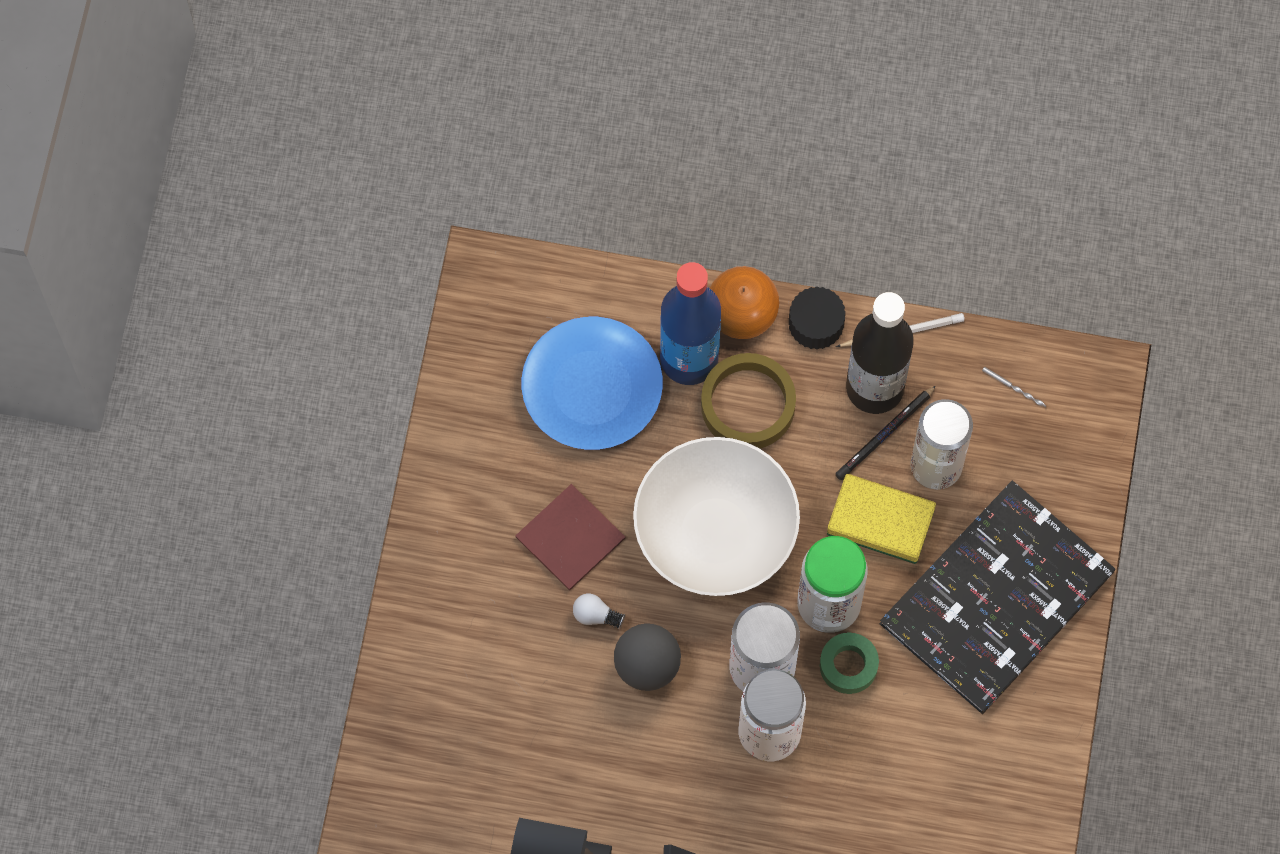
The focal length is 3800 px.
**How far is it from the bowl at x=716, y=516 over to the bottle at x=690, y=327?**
Approximately 0.21 metres

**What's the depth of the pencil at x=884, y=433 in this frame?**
Approximately 3.86 metres

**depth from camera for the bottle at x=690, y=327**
Approximately 3.74 metres

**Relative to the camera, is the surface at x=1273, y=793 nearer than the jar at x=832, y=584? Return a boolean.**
False

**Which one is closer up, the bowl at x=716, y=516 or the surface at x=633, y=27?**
The bowl at x=716, y=516

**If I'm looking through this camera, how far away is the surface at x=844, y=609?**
Approximately 3.73 metres

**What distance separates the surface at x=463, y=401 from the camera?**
Approximately 3.88 metres

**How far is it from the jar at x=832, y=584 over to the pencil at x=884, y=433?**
Approximately 0.24 metres

